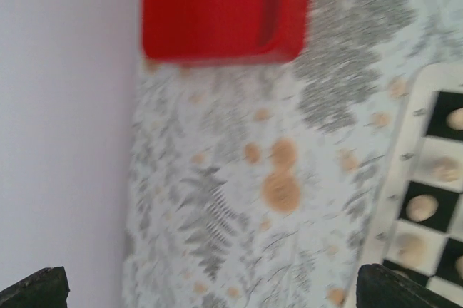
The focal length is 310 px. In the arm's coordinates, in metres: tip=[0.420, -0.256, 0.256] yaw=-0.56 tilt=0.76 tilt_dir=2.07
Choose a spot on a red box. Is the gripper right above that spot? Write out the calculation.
Red box: pixel (200, 32)
Where the gripper would land: (380, 188)
Gap right in the image ≈ -0.201 m
Gap up in the image ≈ 0.179 m
Image right, in the arm's axes = (cos(yaw), sin(yaw)) = (cos(-0.56), sin(-0.56)) = (0.847, -0.531)
Image up, in the arm's axes = (-sin(yaw), cos(yaw)) = (0.531, 0.847)
Move = gap right × image right + gap up × image up = -0.201 × (0.847, -0.531) + 0.179 × (0.531, 0.847) = (-0.075, 0.258) m
Target = tip + move = (0.420, -0.256) + (-0.075, 0.258) = (0.345, 0.002) m
Distance to move = √((-0.075)² + 0.258²) = 0.269 m
Lined up (within 0.02 m)? 0.269 ≥ 0.02, so no
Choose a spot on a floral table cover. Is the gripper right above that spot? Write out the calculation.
Floral table cover: pixel (262, 138)
Where the gripper would land: (380, 188)
Gap right in the image ≈ -0.119 m
Gap up in the image ≈ 0.046 m
Image right, in the arm's axes = (cos(yaw), sin(yaw)) = (cos(-0.56), sin(-0.56)) = (0.847, -0.531)
Image up, in the arm's axes = (-sin(yaw), cos(yaw)) = (0.531, 0.847)
Move = gap right × image right + gap up × image up = -0.119 × (0.847, -0.531) + 0.046 × (0.531, 0.847) = (-0.076, 0.102) m
Target = tip + move = (0.420, -0.256) + (-0.076, 0.102) = (0.344, -0.154) m
Distance to move = √((-0.076)² + 0.102²) = 0.127 m
Lined up (within 0.02 m)? 0.127 ≥ 0.02, so no
